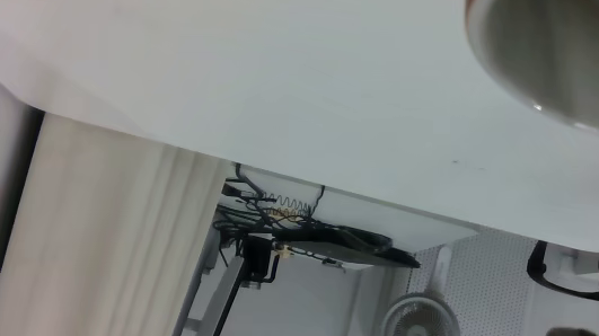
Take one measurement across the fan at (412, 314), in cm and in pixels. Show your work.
Actual size ~ 11.3 cm
Opposite edges: (384, 317), (451, 310)
Size in the image = sqrt((451 - 384)**2 + (317 - 310)**2) = 67 px
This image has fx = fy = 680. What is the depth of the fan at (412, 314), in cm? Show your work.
Depth = focal length * actual size / size in the image = 680 * 11.3 / 67 = 114.7 cm
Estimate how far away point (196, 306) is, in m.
1.206
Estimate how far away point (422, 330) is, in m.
1.138
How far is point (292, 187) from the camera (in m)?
0.763
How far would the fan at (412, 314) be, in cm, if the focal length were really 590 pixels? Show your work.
Depth = focal length * actual size / size in the image = 590 * 11.3 / 67 = 99.5 cm
